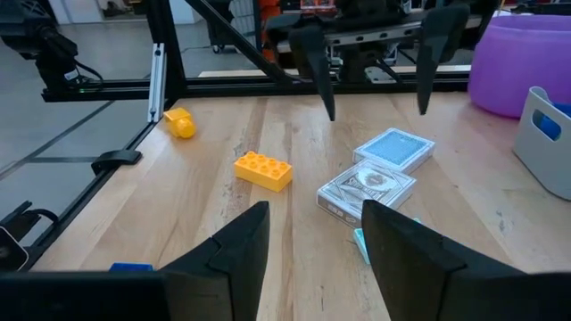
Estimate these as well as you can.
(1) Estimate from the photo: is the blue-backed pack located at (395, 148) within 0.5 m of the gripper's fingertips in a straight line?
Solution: Yes.
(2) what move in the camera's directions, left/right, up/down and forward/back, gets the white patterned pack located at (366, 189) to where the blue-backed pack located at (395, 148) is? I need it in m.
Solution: right: 0.055, then up: 0.045, then forward: 0.066
